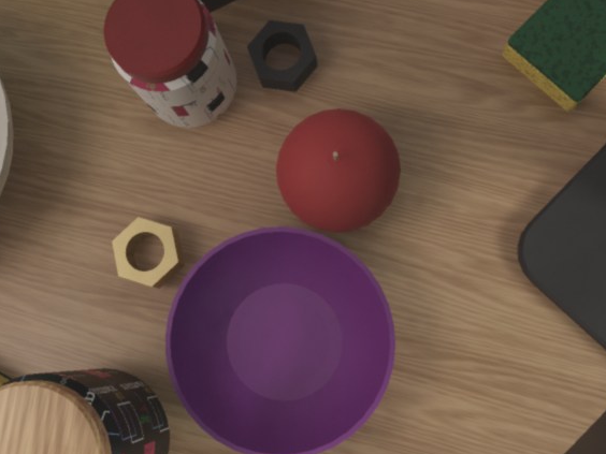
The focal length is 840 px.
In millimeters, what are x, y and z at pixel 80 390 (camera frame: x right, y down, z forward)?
(-111, 82, 416)

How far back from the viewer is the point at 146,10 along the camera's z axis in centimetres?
45.1

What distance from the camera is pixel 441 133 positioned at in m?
0.53

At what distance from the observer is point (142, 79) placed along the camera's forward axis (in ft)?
1.49

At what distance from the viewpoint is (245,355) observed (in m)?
0.52

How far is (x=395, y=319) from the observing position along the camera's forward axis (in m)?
0.52

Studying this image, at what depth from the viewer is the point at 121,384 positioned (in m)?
0.47

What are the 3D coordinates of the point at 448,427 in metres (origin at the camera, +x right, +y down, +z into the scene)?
(0.086, 0.119, 0.509)

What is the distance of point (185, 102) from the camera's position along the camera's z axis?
19.27 inches

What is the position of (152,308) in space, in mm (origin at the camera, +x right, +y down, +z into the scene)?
(-96, 52, 532)

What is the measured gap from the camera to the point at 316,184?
47.0 centimetres

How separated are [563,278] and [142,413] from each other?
25.7 centimetres

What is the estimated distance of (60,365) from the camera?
20.91 inches
